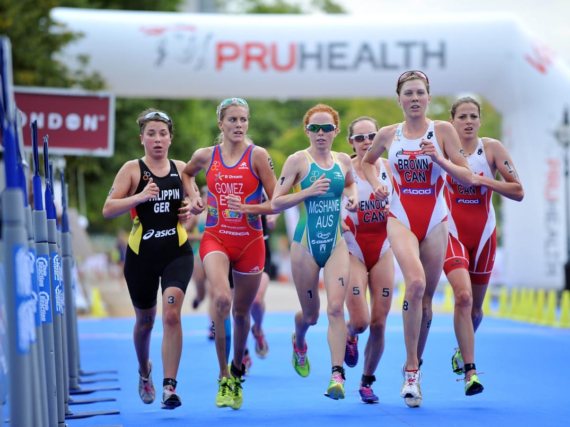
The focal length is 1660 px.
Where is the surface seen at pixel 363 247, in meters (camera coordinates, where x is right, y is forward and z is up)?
(0.75, 15.94, -0.32)

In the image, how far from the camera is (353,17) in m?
37.0

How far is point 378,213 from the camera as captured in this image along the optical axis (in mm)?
16277

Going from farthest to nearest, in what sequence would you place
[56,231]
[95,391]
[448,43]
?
[448,43], [95,391], [56,231]

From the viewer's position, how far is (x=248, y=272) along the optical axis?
14837 mm

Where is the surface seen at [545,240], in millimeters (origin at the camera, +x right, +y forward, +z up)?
(6067, 38662, -624)

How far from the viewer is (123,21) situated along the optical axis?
36.2 m

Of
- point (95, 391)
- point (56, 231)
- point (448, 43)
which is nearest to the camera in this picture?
point (56, 231)

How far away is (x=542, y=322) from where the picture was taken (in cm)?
3429

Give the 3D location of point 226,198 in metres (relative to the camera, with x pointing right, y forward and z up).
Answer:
(-0.51, 14.63, 0.13)

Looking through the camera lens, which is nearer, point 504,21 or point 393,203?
point 393,203

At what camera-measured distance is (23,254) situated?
8.64 meters

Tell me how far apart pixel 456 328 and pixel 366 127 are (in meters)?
2.89

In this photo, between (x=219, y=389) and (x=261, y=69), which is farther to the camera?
(x=261, y=69)

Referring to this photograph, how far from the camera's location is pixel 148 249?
14.2 meters

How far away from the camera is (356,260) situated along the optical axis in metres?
15.9

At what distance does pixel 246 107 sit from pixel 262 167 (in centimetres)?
59

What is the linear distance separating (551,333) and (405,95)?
53.7 feet

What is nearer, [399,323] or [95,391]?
[95,391]

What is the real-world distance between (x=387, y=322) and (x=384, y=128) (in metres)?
22.2

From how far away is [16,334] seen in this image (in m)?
8.34

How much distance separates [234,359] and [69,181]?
3058 centimetres

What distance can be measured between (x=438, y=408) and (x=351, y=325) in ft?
7.04
